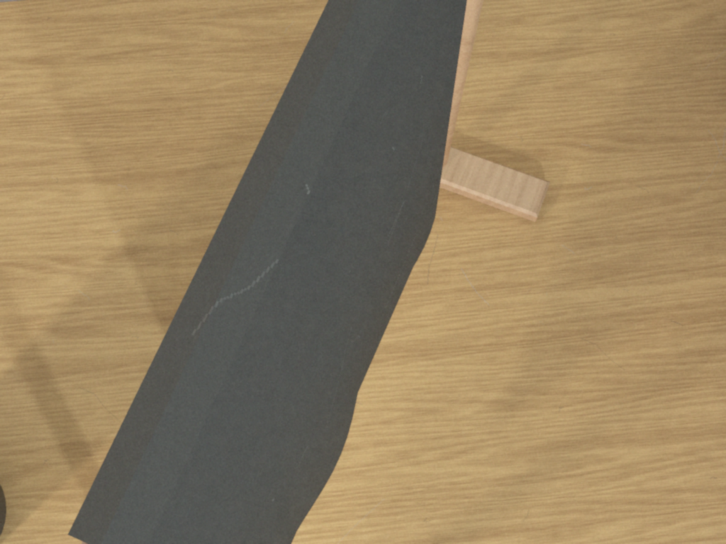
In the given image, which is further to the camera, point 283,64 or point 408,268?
point 283,64

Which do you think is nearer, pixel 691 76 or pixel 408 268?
pixel 408 268

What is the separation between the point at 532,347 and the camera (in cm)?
64.5

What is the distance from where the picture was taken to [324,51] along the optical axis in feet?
0.793

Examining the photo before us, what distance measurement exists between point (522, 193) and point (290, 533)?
1.004ft

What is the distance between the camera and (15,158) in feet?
2.254

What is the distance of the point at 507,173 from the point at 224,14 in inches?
9.96

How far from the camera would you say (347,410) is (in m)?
0.485

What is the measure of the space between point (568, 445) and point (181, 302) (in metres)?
0.452

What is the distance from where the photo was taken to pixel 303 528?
60.2cm

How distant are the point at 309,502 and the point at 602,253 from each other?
294 mm

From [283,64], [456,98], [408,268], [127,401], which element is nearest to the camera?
[408,268]

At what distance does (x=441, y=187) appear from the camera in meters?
0.682

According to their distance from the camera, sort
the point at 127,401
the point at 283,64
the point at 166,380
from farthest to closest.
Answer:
the point at 283,64 > the point at 127,401 > the point at 166,380

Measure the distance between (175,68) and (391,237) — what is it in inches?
14.42

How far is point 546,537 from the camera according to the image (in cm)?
60.3

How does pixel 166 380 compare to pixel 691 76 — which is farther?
pixel 691 76

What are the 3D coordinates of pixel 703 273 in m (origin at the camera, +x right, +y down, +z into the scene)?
(0.240, 0.001, 0.665)

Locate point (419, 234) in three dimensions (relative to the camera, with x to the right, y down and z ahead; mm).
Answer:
(31, -21, 522)

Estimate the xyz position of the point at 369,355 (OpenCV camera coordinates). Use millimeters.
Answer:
(4, 46, 522)

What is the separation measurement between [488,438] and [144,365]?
9.25 inches

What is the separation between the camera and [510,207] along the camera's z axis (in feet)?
2.196

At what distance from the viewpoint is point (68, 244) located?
0.665 meters
